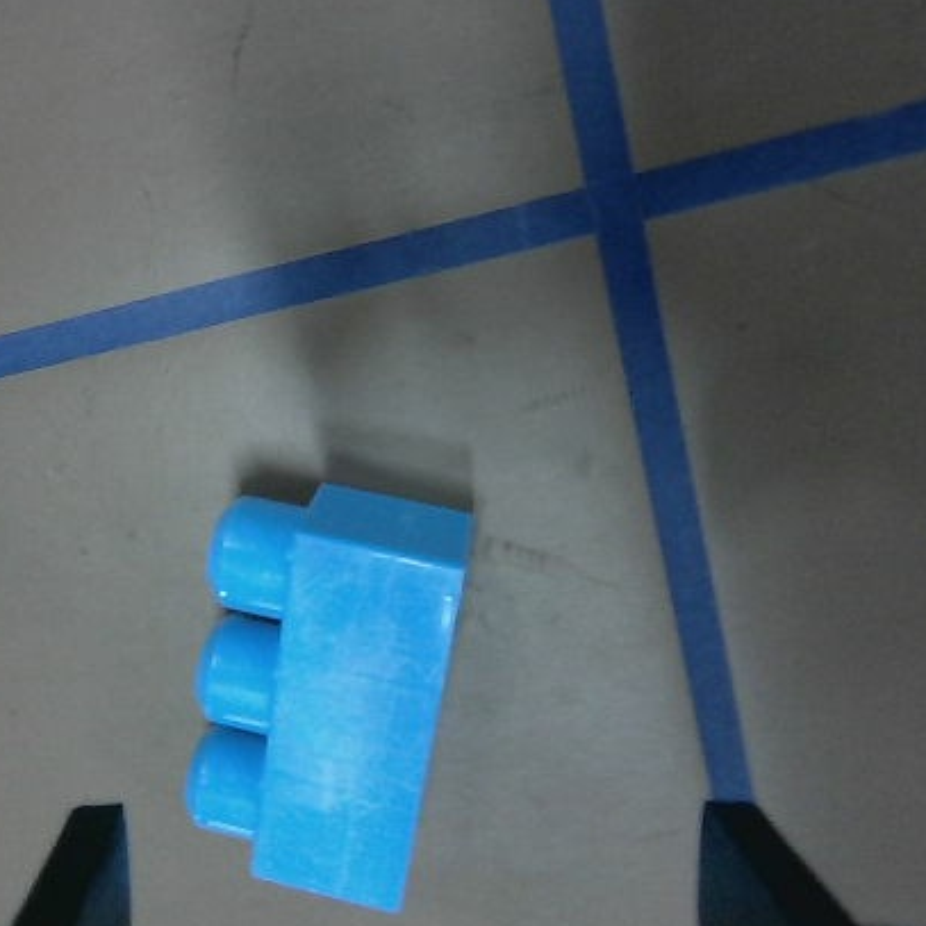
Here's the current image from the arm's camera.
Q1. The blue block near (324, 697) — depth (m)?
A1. Its depth is about 0.238m.

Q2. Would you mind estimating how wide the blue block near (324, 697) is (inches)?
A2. Just about 2.2in.

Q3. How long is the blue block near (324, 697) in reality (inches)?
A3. Around 3.8in, longest side.

